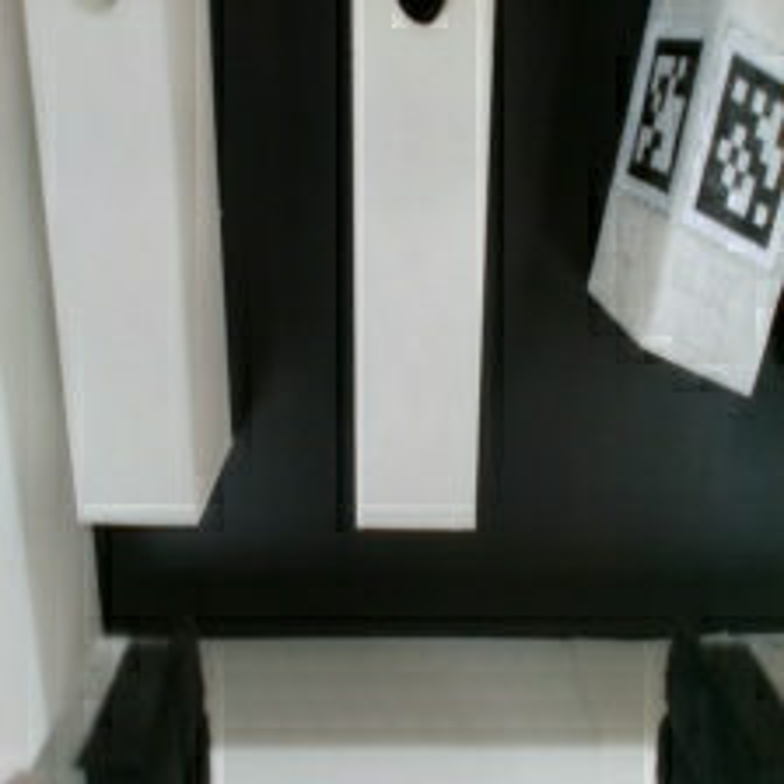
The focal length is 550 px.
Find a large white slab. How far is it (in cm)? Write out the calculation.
Location: (421, 92)
Edges: (355, 264), (484, 264)
Size in pixels = 484 - 355 = 129 px
True size ≈ 3.1 cm
Distance = focal length × true size / size in pixels = 550 × 3.1 / 129 = 13.2 cm
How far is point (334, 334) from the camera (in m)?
0.162
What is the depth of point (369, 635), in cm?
17.9
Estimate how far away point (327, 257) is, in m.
0.158
